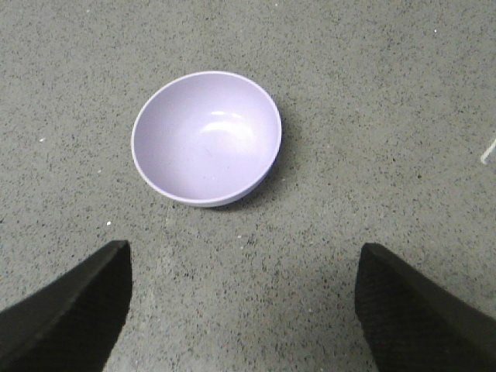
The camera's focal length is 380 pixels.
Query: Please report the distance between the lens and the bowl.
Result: 38.5 centimetres
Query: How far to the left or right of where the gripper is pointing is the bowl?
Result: 3.7 centimetres to the left
